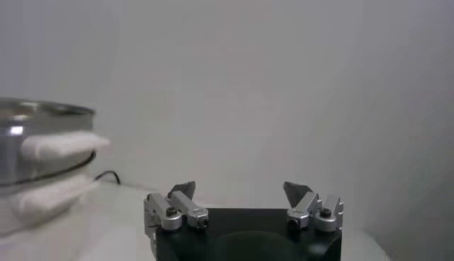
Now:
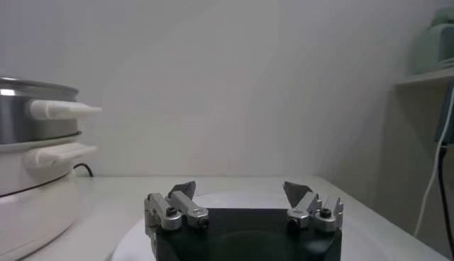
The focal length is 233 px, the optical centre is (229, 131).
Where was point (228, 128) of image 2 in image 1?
[265, 158]
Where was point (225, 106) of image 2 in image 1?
[266, 133]
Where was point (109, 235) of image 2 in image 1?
out of view
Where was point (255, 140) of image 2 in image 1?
[296, 177]
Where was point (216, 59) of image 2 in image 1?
[262, 78]
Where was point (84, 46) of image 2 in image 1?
[127, 50]
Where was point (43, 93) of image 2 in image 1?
[41, 127]
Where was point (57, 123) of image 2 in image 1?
[56, 159]
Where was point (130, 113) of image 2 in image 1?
[163, 125]
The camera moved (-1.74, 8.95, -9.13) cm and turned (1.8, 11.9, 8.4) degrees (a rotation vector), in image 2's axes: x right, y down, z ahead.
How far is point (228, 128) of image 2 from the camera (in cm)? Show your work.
Same point in image 1: (265, 158)
Lens distortion: small
Corrected for the turn = (265, 158) rotated by (-1.8, -11.9, -8.4) degrees = (221, 163)
Parallax in y = 163 - 128 = 35 px
Pixels from centre = 163 - 131 = 32 px
Depth = (focal length · move down - pixels from centre · move ahead) / parallax = (233 · 8.95 - 32 · (-9.13)) / 35 = (2085.35 - (-292.16)) / 35 = 2377.51 / 35 = 67.9 cm
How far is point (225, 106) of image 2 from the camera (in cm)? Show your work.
Same point in image 1: (266, 133)
Lens distortion: small
Corrected for the turn = (266, 133) rotated by (-1.8, -11.9, -8.4) degrees = (218, 138)
Parallax in y = 138 - 106 = 32 px
Pixels from centre = 138 - 131 = 7 px
Depth = (focal length · move down - pixels from centre · move ahead) / parallax = (233 · 8.95 - 7 · (-9.13)) / 32 = (2085.35 - (-63.91)) / 32 = 2149.26 / 32 = 67.2 cm
